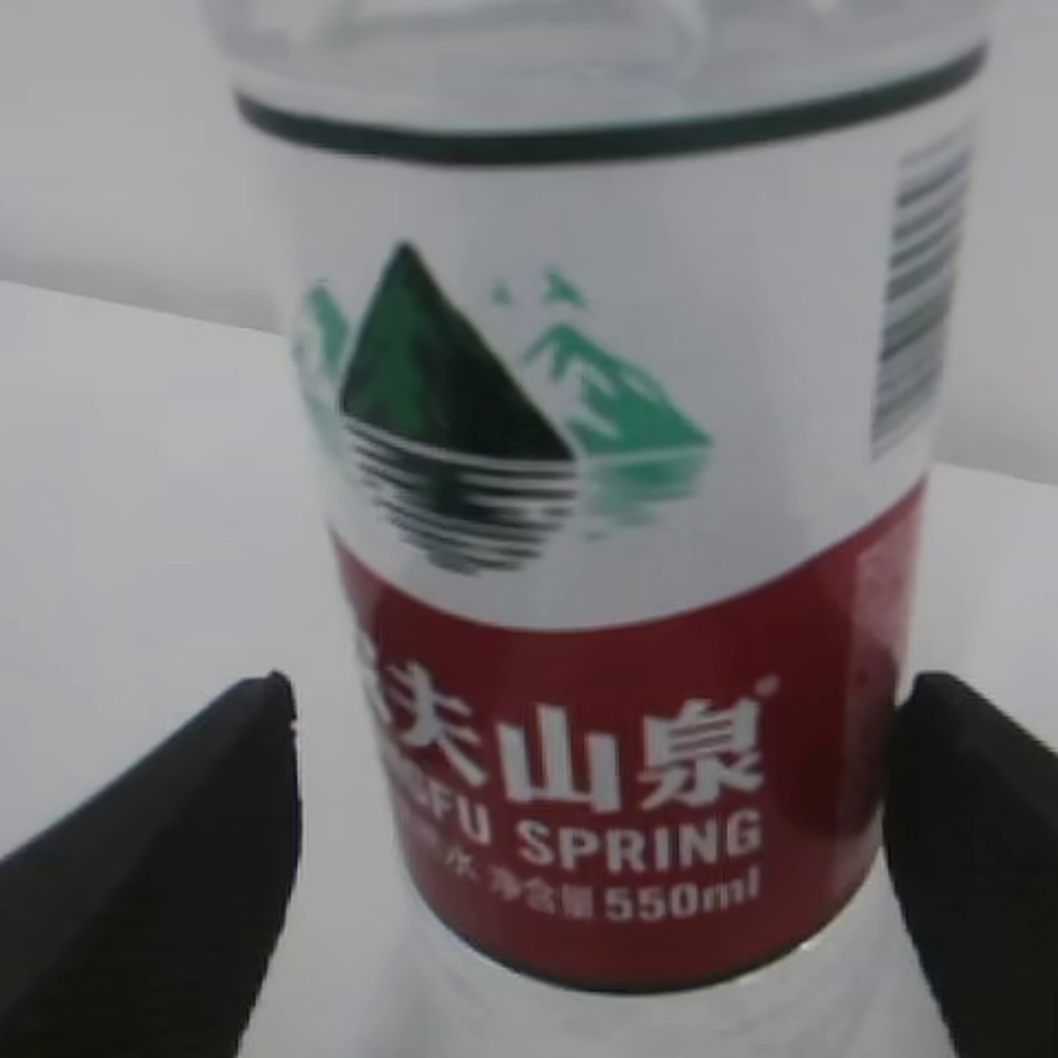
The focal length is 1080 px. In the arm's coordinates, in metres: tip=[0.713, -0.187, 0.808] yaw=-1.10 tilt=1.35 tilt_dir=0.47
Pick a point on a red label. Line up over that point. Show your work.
Red label: pixel (591, 796)
Going straight down, the gripper lands at: (596, 991)
Offset right in the picture ≈ 0.001 m
Offset up in the picture ≈ -0.018 m, ignoring height (the point only appears above the landing spot because of the viewpoint)
Picture right, in the arm's axes = (cos(yaw), sin(yaw)) = (cos(-1.10), sin(-1.10)) = (0.454, -0.891)
Picture up, in the arm's axes = (-sin(yaw), cos(yaw)) = (0.891, 0.454)
Move = offset right · picture right + offset up · picture up = 0.001 · (0.454, -0.891) + (-0.018) · (0.891, 0.454) = (-0.016, -0.009) m
Target = tip + move = (0.713, -0.187) + (-0.016, -0.009) = (0.697, -0.196) m
Length of the move = √((-0.016)² + (-0.009)²) = 0.018 m
Already lined up (within 0.02 m)? 0.018 < 0.02, so yes
